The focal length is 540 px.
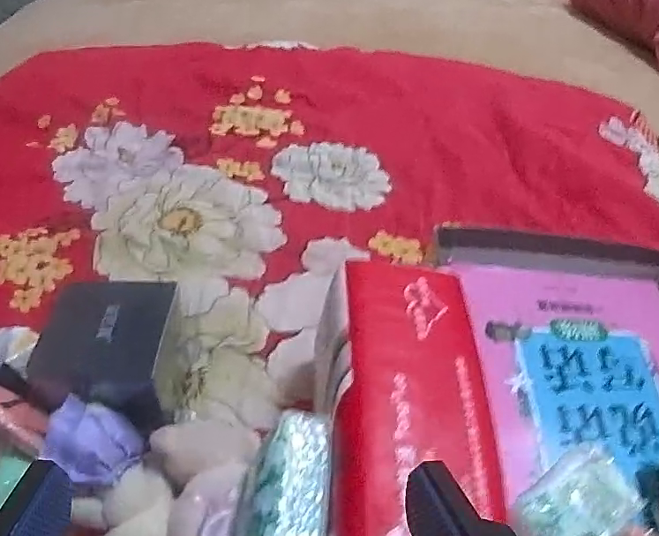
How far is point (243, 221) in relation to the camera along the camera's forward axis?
1.434 ft

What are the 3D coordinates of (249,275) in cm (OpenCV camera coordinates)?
(-5.8, 0.5, 39.0)

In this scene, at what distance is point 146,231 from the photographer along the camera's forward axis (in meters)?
0.413

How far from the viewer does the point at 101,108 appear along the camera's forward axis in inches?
22.32

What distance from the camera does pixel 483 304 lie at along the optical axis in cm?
38.1

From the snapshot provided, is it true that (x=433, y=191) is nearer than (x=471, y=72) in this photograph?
Yes

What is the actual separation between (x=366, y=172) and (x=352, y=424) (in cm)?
32.5

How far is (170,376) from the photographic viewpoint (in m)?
0.291

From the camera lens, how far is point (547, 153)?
1.752 ft

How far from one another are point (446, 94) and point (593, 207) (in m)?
0.228

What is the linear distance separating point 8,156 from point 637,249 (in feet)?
2.011

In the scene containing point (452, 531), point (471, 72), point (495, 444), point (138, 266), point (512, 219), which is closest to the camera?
point (452, 531)

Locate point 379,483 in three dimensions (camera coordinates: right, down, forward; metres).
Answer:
(0.021, 0.080, 0.194)

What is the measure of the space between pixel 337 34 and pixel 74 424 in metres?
0.705

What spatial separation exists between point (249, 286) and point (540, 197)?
0.970 feet

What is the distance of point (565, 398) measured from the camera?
1.074ft

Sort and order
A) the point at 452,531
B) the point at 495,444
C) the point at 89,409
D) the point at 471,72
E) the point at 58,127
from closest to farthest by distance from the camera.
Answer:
the point at 452,531 < the point at 495,444 < the point at 89,409 < the point at 58,127 < the point at 471,72

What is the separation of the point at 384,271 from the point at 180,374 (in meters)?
0.137

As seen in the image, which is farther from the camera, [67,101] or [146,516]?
[67,101]

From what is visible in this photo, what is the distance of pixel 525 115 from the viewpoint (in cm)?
59.0

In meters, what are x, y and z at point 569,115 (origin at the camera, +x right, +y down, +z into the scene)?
(0.302, -0.192, 0.615)

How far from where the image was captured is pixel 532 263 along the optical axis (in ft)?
1.346

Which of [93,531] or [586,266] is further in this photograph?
[586,266]
